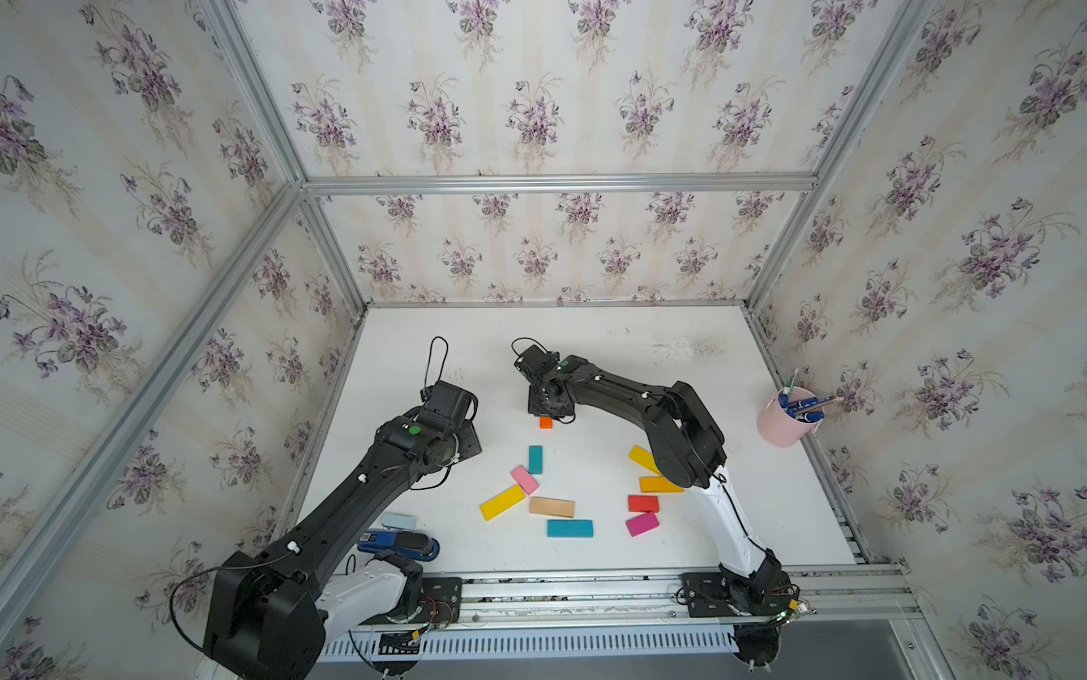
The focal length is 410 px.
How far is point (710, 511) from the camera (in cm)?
61.0
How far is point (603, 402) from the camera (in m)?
0.659
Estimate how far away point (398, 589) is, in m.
0.620
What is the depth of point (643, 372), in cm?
110.3
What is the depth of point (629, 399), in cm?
62.1
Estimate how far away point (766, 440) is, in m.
0.957
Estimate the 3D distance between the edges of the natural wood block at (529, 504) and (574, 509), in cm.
9.4
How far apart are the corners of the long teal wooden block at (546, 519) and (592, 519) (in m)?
0.092
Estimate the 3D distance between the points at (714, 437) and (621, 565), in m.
0.358
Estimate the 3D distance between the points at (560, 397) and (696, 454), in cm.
26.0
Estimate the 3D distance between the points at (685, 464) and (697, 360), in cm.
59.7
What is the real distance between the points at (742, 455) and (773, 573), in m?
0.305
